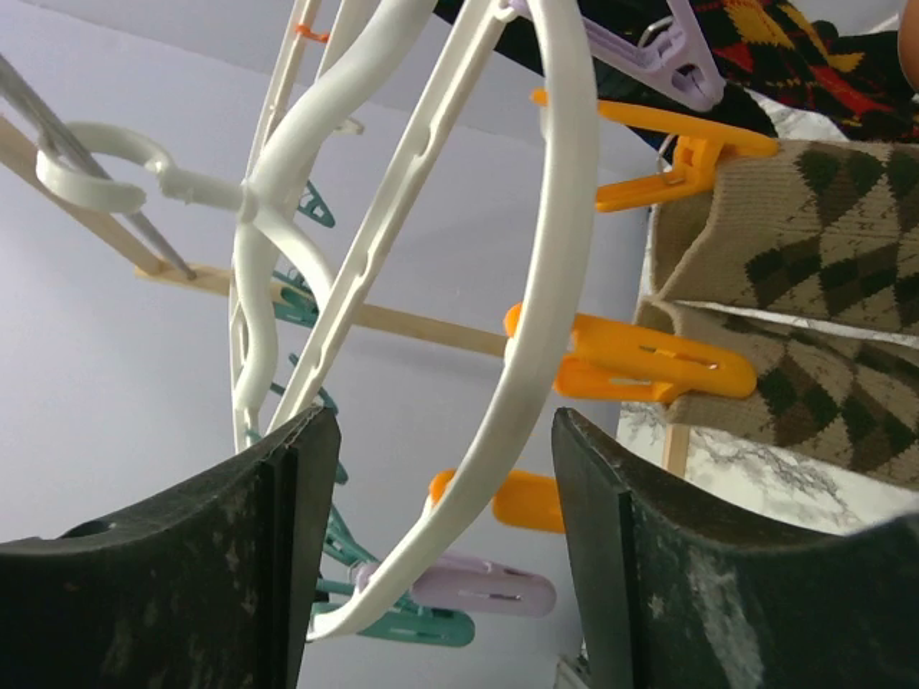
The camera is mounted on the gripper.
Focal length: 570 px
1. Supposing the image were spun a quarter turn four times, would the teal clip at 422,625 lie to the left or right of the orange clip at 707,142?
left
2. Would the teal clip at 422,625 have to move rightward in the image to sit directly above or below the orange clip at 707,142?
yes
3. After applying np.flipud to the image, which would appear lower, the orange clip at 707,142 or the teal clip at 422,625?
the orange clip
